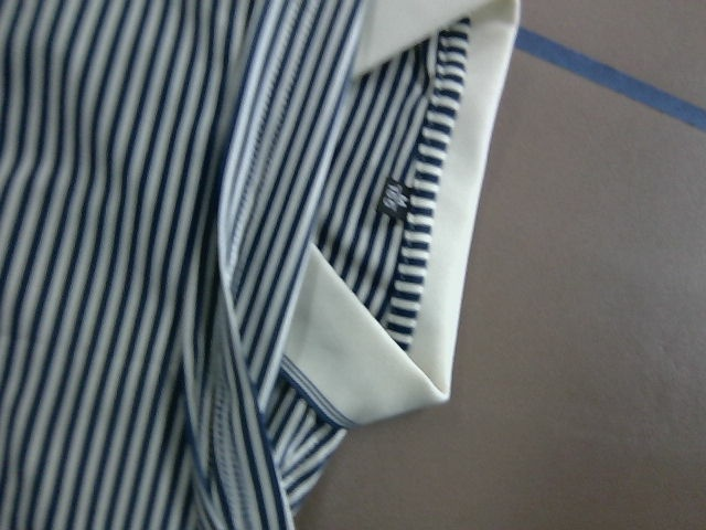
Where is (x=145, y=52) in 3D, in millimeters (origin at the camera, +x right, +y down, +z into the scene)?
(-72, -73, 176)

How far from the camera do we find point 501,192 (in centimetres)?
21.9

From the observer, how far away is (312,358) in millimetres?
192

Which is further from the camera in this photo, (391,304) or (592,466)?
(592,466)

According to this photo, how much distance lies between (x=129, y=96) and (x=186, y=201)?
0.040 m

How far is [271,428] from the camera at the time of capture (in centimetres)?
18.8

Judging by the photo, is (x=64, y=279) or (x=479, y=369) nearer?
(x=64, y=279)

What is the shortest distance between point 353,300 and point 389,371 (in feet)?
0.098

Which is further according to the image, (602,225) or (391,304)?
(602,225)

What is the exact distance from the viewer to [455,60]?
0.202 metres

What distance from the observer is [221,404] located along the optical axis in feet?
0.589

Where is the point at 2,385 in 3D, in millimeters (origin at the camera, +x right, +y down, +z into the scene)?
(-117, 41, 169)

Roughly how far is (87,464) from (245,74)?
14.4cm

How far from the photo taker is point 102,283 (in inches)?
6.92

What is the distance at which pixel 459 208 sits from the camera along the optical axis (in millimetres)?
206

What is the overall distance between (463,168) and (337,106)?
57 mm

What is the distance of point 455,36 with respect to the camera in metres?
0.203

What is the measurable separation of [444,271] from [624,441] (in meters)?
0.122

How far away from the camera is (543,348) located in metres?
0.224

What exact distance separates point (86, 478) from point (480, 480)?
0.497 ft

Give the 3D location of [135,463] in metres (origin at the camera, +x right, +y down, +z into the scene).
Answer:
(-0.076, 0.069, 0.176)
